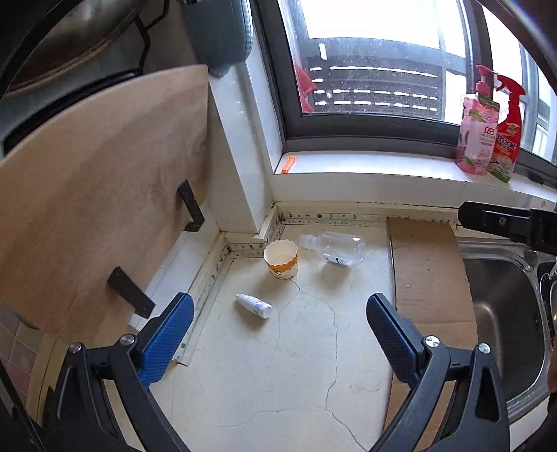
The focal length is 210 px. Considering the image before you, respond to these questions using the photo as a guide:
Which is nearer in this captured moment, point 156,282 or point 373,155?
point 156,282

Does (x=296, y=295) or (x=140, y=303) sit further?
(x=296, y=295)

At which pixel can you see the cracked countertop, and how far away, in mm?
(279, 365), 263 mm

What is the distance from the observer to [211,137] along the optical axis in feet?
0.927

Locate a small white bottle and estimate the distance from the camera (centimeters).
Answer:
[253,305], 32.8 centimeters

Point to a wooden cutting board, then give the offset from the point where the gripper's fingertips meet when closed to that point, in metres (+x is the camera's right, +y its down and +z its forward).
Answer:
[97,195], offset (-0.141, -0.066, -0.008)

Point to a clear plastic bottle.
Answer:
(332, 248)

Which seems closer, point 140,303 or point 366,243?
point 140,303

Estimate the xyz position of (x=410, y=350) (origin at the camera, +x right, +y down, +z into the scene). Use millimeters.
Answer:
(50, 43, 60)

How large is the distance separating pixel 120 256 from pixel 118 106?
13.9 centimetres

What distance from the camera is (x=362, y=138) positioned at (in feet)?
1.325

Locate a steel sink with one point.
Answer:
[505,313]

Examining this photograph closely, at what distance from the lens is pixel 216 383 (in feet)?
0.829

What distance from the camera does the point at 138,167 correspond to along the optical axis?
0.163 m

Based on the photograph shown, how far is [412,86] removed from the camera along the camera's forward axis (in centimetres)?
32.1

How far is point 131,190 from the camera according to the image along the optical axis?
0.164 meters

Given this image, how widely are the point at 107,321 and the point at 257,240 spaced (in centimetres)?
29.3

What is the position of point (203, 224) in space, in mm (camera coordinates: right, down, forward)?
(-134, -19, 374)

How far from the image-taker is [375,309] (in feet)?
0.305

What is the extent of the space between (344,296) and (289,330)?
102mm

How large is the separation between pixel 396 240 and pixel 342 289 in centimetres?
14.4

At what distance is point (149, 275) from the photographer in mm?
231
